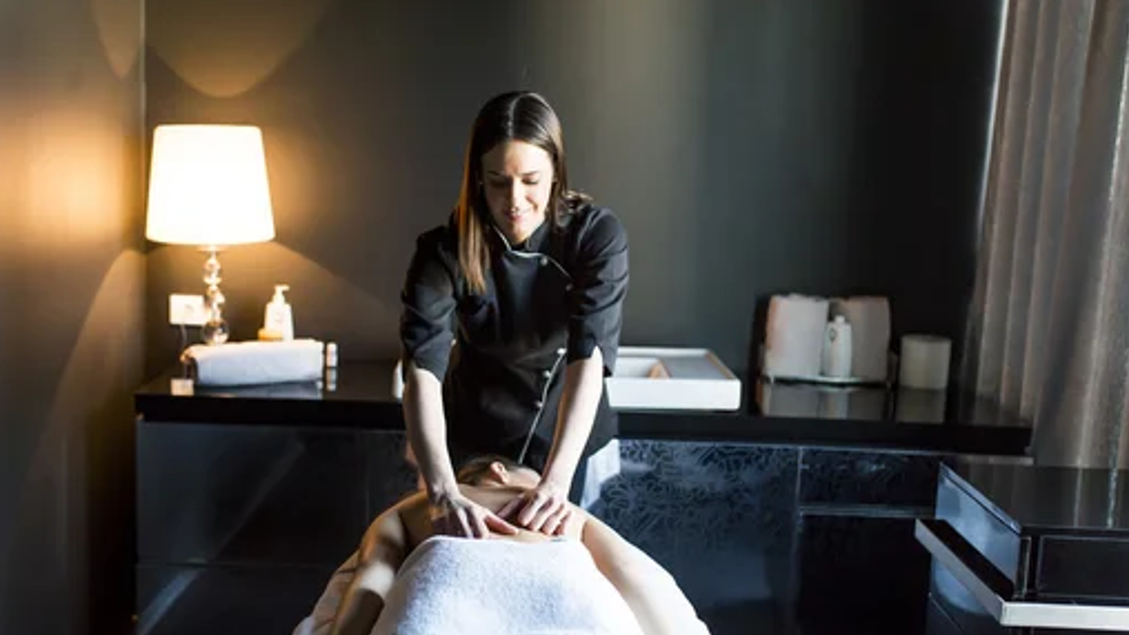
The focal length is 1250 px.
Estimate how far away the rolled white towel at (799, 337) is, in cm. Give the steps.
Endpoints: (795, 293), (795, 380)
True span ≈ 21.3 cm
Span in the image = 380 - 293 = 87 px
Distance = focal length × true span / span in the image = 1250 × 21.3 / 87 = 306.0 cm
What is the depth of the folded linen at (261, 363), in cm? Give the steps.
Endpoints: (185, 365), (325, 357)
True span ≈ 31.4 cm
Span in the image = √((325 - 185)² + (365 - 357)²) = 140 px
Distance = focal length × true span / span in the image = 1250 × 31.4 / 140 = 280.4 cm
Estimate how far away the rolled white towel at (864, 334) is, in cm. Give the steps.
Endpoints: (863, 295), (863, 382)
True span ≈ 21.8 cm
Span in the image = 382 - 295 = 87 px
Distance = focal length × true span / span in the image = 1250 × 21.8 / 87 = 313.2 cm
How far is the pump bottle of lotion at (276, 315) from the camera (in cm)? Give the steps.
Endpoints: (277, 284), (276, 341)
True span ≈ 14.0 cm
Span in the image = √((277 - 276)² + (341 - 284)²) = 57 px
Distance = focal length × true span / span in the image = 1250 × 14.0 / 57 = 307.0 cm
